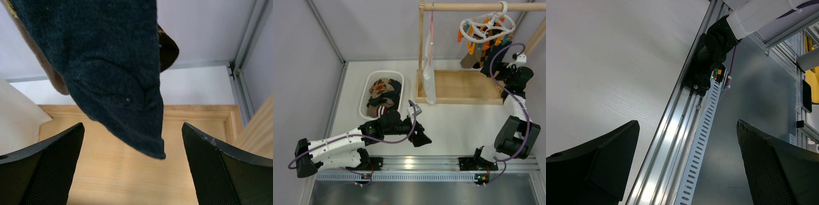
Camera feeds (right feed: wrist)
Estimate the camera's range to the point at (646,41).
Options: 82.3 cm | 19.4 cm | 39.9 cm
39.9 cm
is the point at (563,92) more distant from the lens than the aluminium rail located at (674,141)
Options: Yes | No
No
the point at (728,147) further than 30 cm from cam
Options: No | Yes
Yes
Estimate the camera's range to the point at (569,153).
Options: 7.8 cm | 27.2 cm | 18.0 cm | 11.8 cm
7.8 cm
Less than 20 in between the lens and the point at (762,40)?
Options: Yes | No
No
